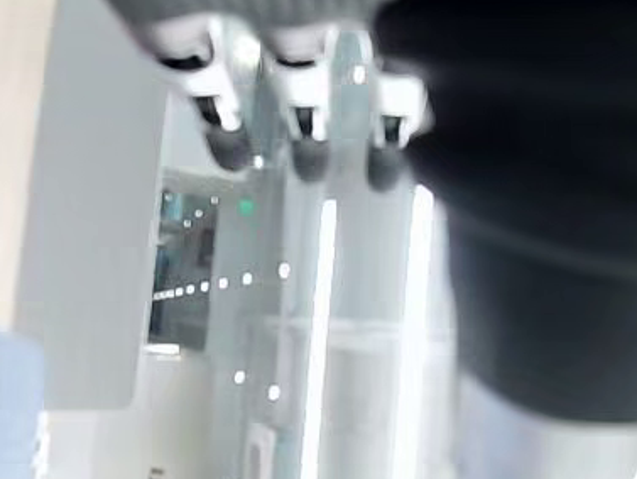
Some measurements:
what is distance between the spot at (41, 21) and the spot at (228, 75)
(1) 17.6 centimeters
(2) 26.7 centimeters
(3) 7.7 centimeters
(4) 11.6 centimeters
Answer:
(2)
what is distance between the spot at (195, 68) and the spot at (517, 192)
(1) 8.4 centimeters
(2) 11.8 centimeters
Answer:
(1)
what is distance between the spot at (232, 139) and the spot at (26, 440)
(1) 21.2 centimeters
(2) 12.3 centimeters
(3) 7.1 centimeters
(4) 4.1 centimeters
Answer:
(2)
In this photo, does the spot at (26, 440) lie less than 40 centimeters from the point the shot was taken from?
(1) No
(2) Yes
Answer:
(2)
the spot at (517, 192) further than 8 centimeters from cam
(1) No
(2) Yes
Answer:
(1)
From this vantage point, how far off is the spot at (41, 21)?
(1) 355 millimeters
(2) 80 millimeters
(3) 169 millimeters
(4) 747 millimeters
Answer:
(1)
